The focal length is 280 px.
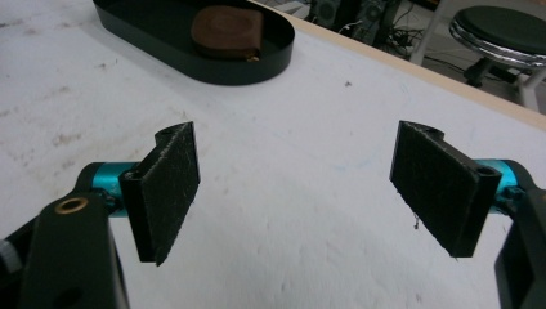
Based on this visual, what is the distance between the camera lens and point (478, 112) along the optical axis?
0.313 meters

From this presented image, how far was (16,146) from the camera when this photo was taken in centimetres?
22.9

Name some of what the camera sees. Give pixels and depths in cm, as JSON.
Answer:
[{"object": "tray", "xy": [258, 63], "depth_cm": 29.6}]

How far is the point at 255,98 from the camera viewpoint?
0.972ft

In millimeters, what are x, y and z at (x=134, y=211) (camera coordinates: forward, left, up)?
(72, 36, -15)

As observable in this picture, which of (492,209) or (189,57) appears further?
(189,57)

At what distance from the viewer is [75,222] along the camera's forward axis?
0.061 meters

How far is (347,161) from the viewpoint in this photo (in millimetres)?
247

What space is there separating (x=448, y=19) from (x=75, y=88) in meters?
1.780

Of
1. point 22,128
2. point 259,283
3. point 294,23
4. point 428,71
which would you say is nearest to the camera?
point 259,283

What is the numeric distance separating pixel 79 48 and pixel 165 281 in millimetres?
313

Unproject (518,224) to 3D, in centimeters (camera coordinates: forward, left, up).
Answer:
(6.8, -6.0, -1.7)

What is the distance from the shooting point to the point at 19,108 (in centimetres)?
25.8

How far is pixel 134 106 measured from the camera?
10.76 inches

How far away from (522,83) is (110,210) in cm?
204.0

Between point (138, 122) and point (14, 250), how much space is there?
21.2 centimetres

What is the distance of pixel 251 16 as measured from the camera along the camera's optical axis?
0.360 meters

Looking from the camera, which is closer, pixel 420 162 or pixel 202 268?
pixel 420 162
